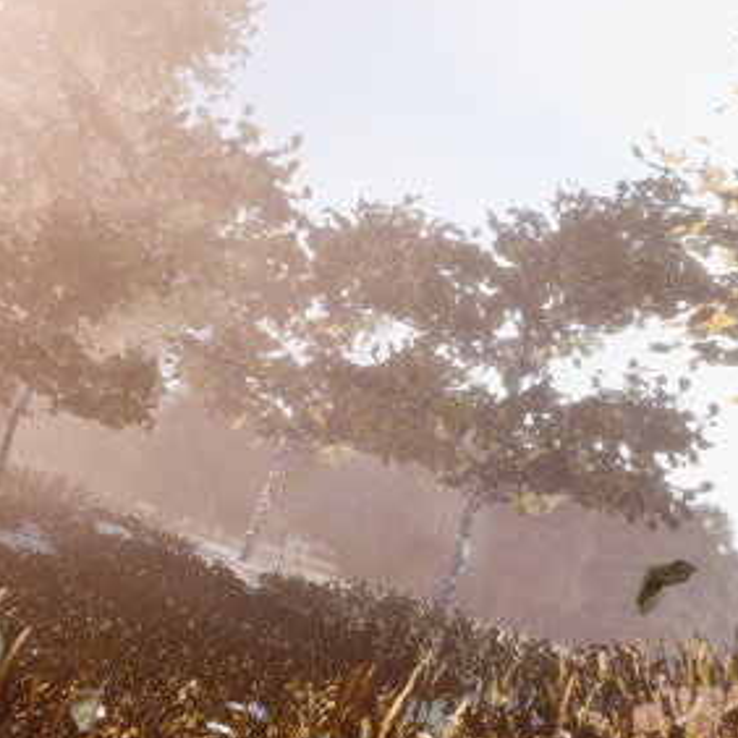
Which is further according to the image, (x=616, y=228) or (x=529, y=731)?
(x=616, y=228)

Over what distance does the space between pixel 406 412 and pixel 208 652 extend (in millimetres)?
23601

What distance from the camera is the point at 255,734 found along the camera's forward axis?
9.48 meters

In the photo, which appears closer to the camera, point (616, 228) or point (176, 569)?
point (176, 569)

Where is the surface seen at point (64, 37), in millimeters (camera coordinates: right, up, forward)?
(-13733, 14705, 36377)

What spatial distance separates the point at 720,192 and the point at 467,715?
22.2m

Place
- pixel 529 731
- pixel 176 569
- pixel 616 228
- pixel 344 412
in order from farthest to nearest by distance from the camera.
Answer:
pixel 344 412 > pixel 616 228 > pixel 176 569 > pixel 529 731

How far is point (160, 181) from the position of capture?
118ft

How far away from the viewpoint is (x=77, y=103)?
28.9 meters

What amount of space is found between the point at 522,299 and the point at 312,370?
1106 cm

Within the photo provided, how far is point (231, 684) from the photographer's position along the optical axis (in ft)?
34.7

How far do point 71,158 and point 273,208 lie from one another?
9.43m

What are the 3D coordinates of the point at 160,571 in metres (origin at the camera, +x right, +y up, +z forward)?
(-5.35, -5.13, 20.59)

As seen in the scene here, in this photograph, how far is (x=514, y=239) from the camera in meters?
34.3

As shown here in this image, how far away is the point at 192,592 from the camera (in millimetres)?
19484

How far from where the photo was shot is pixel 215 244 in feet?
120

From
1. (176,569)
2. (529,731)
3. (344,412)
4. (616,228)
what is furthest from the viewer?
(344,412)

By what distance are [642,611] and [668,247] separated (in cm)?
3750

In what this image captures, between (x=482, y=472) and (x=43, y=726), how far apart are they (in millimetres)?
28000

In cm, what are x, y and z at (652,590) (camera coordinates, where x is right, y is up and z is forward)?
(74, -59, 231)

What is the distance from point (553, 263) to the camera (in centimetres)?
3381

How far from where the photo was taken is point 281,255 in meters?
43.8
